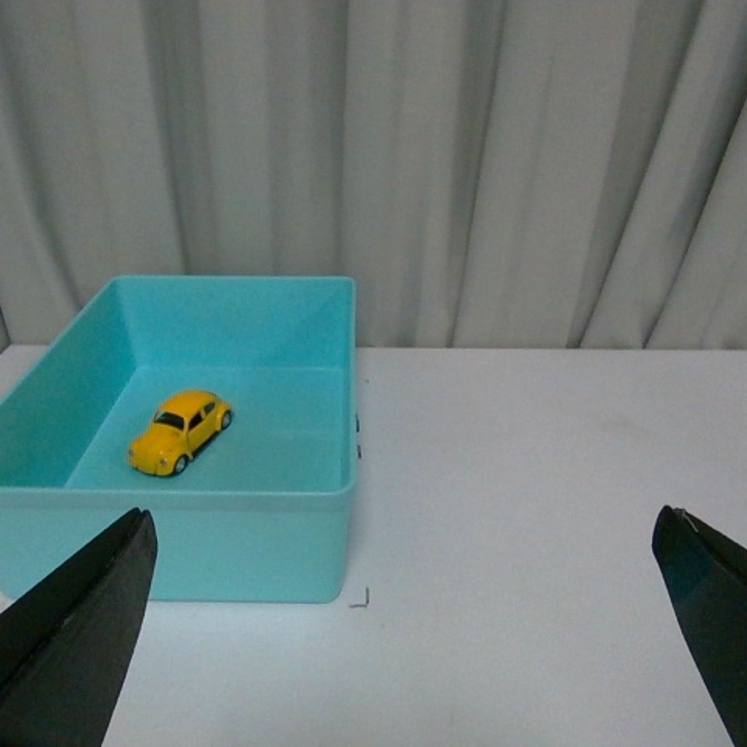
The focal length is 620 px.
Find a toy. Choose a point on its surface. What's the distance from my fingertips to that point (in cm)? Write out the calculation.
Where the fingertips would meet: pixel (394, 513), depth: about 10.2 cm
Toy: pixel (193, 416), depth: about 49.8 cm
Forward = object depth - fingertip depth = 49.8 - 10.2 = 39.6 cm
Right of the fingertips: about -12.6 cm
Down from the fingertips: about 0.6 cm
Total distance = sqrt(forward^2 + right^2 + down^2) = sqrt(39.6^2 + (-12.6)^2 + 0.6^2) = 41.6 cm
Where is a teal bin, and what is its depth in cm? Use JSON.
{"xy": [72, 473], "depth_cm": 49.8}
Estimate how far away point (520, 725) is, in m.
0.33
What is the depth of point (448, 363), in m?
0.69
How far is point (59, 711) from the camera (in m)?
0.07
